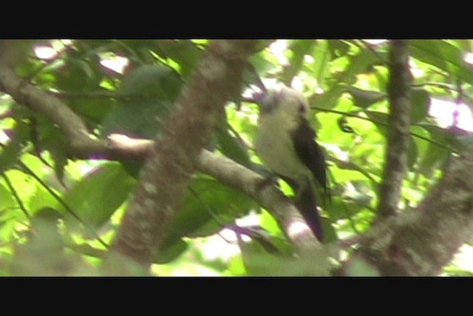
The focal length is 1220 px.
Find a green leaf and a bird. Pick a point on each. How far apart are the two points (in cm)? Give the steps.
Green leaf: pixel (209, 207), depth ≈ 119.0 cm
Bird: pixel (293, 149), depth ≈ 140.6 cm
Offset across the image ≈ 10.8 cm
Depth offset = 140.6 - 119.0 = 21.6 cm
Straight-line distance = sqrt(offset across the image^2 + depth offset^2) = sqrt(10.8^2 + 21.6^2) = 24.1 cm
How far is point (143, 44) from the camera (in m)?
1.124
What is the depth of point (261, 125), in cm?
132.9
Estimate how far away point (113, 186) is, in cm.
118.7
